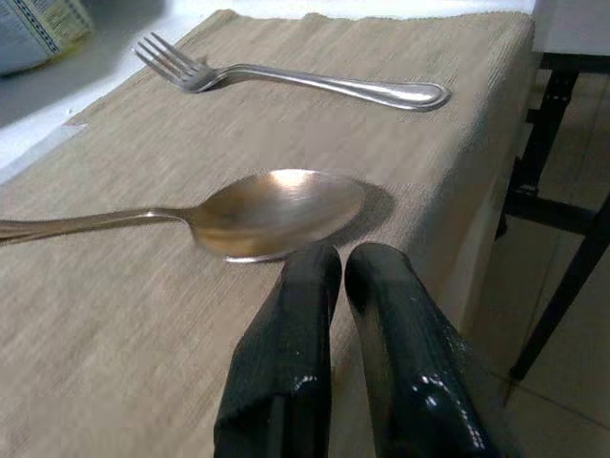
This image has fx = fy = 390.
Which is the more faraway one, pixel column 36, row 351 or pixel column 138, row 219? Pixel column 138, row 219.
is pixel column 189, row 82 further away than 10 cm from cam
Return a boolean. True
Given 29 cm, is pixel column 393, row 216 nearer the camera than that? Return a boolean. True
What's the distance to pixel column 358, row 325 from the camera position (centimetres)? 9.6 cm.
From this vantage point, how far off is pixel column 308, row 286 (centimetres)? 7.7 cm.
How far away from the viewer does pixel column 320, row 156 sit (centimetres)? 16.3 cm.
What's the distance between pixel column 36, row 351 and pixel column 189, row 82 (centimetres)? 16.7 cm.
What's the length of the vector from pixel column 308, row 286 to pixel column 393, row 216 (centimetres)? 6.7 cm.
